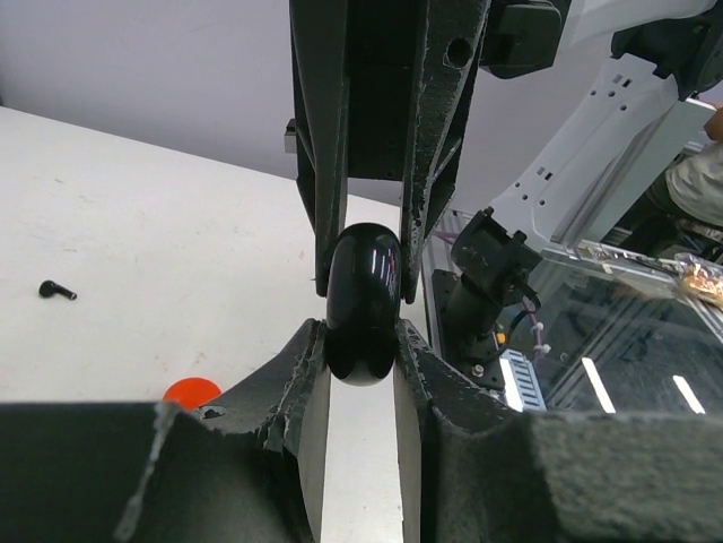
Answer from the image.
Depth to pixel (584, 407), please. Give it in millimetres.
Around 507 millimetres
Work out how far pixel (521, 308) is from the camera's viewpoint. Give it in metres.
Around 0.586 metres
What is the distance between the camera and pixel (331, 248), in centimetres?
Around 14.0 centimetres
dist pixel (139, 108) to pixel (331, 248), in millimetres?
Around 733 millimetres
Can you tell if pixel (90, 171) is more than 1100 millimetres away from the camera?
No
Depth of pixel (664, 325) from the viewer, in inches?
Around 27.4 inches
